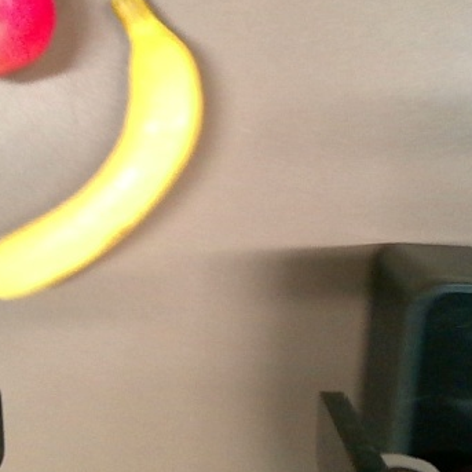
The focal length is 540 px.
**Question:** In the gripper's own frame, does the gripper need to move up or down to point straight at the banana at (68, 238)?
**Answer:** up

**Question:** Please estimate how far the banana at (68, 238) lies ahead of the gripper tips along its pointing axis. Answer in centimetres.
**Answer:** 12.7

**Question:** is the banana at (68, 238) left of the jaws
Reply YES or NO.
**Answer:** YES

